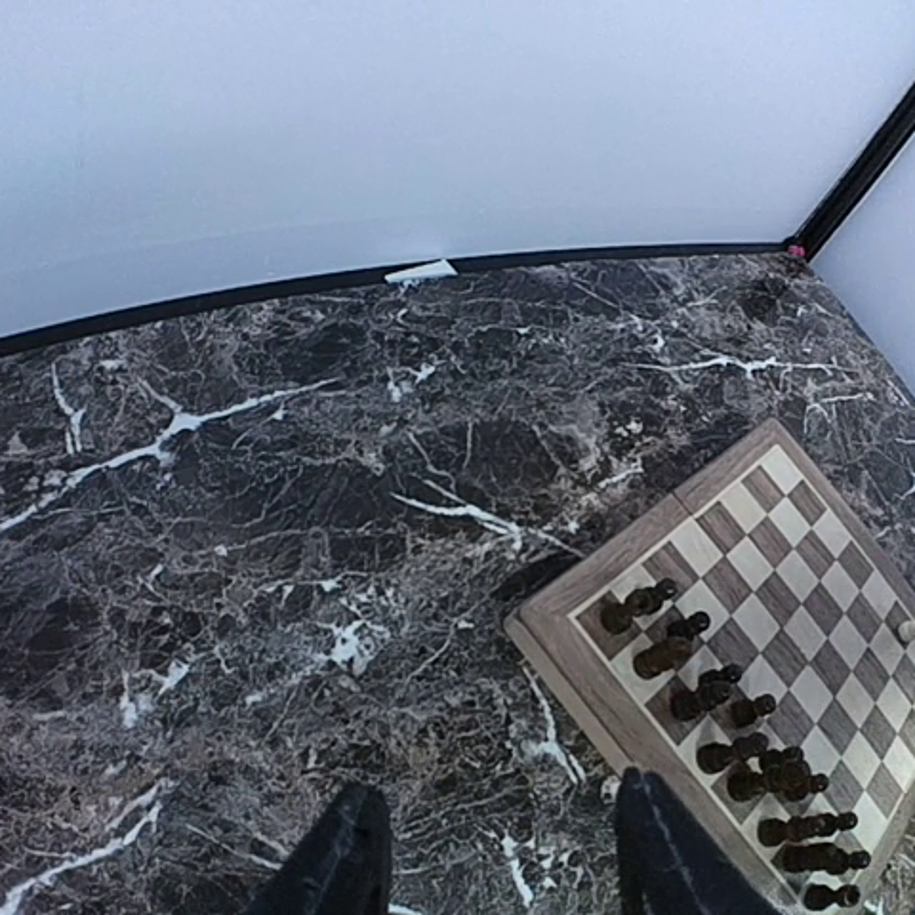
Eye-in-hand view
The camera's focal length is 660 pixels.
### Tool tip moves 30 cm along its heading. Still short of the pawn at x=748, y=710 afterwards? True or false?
false

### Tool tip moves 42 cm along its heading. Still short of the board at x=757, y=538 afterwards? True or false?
false

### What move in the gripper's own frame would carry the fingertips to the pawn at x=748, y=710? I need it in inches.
5.7 right / 7.0 down / 7.3 forward

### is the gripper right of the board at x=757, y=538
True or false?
false

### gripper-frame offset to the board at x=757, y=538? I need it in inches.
7.0 right / 5.2 down / 11.7 forward

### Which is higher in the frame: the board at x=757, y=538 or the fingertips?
the board at x=757, y=538

